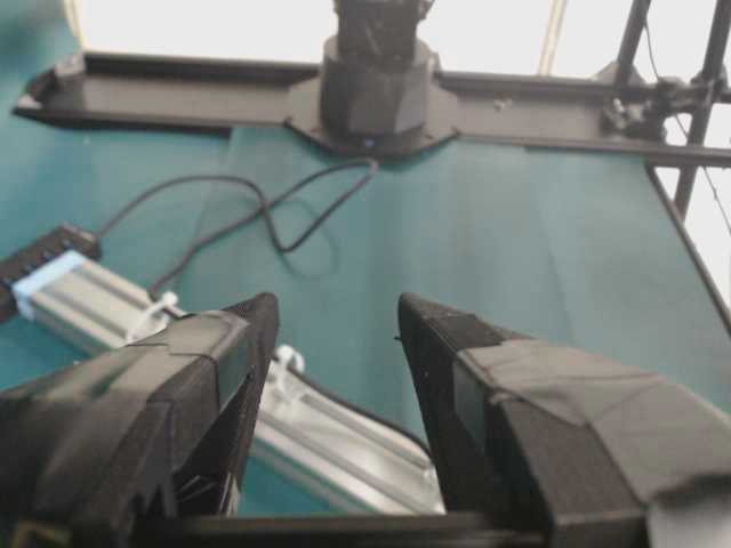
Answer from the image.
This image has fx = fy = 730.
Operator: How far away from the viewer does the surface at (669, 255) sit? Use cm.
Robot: 69.3 cm
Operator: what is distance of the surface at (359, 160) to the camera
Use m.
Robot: 0.750 m
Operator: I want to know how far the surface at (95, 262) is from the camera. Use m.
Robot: 0.626 m
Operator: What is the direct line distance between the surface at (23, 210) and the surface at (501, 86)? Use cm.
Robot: 58.6 cm
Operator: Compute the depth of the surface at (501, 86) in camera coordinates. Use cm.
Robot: 93.9 cm
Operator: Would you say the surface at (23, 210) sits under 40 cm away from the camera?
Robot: no
